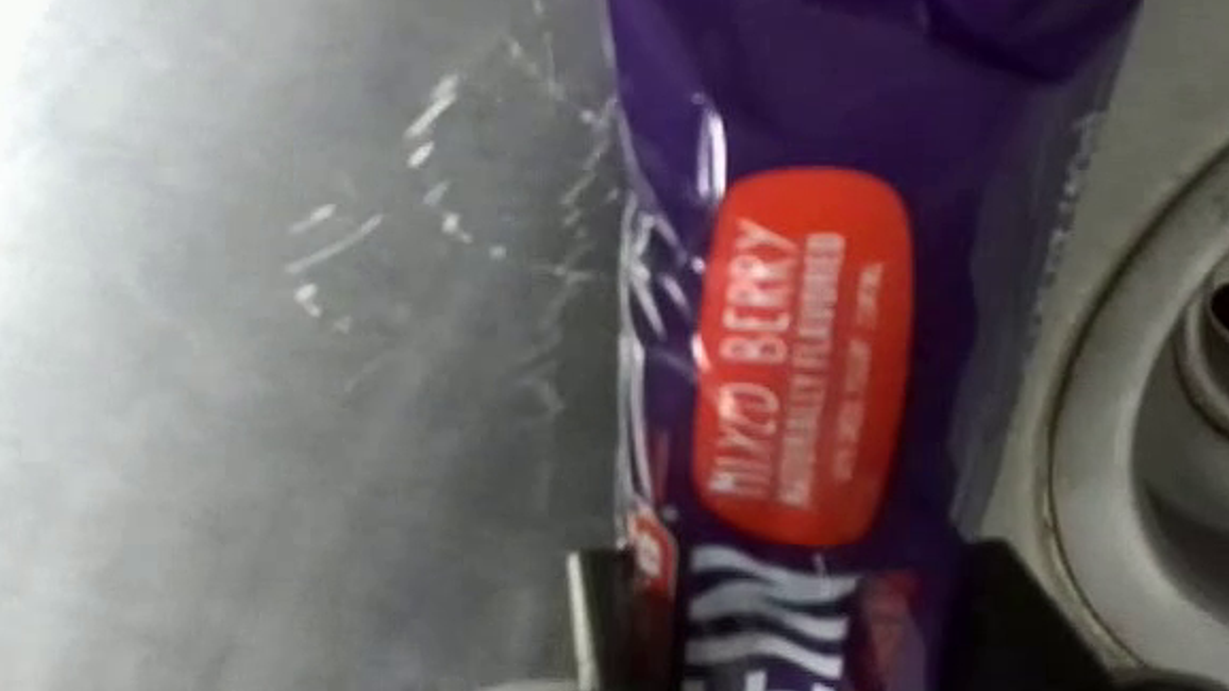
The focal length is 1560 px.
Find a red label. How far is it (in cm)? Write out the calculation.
Pixel: (804, 330)
Edges: (698, 345), (906, 365)
Apparent size = sqrt((906 - 698)**2 + (365 - 345)**2) = 209 px
Actual size ~ 1.8 cm
Distance = focal length * actual size / apparent size = 1560 * 1.8 / 209 = 13.4 cm
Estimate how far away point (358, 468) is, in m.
0.20
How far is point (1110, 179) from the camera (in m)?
0.19
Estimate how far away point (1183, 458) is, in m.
0.23
